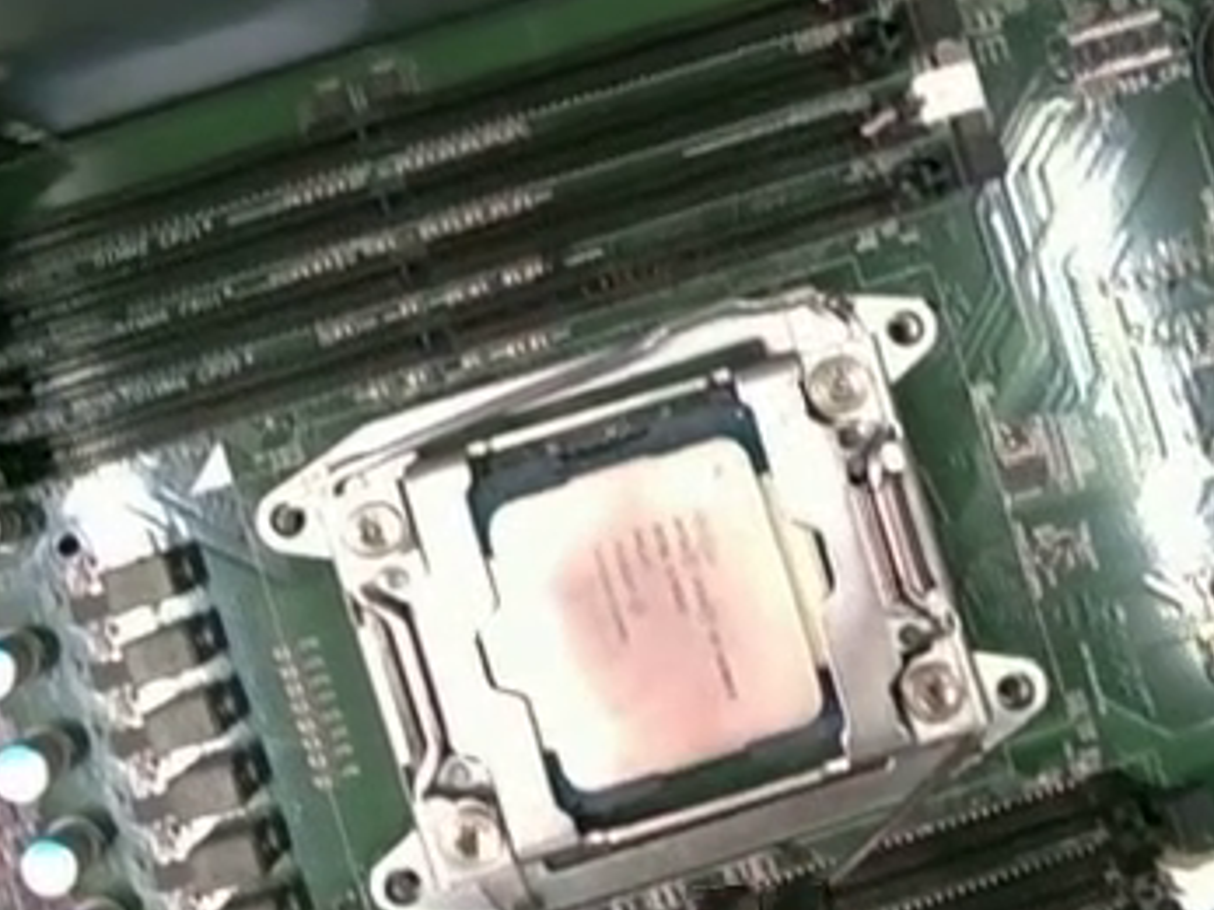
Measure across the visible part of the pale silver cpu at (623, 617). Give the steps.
Real size ≈ 8.3 cm
Edges: (379, 693), (924, 524)
Size in the image = √((924 - 379)² + (693 - 524)²) = 571 px
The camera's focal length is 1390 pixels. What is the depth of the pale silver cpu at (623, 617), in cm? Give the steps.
Distance from the camera = focal length × real size / size in the image = 1390 × 8.3 / 571 = 20.2 cm
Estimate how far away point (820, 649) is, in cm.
19.9
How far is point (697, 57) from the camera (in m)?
0.204
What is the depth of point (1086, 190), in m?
0.208
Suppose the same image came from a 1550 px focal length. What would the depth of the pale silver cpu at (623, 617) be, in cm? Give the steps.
Distance from the camera = focal length × real size / size in the image = 1550 × 8.3 / 571 = 22.5 cm
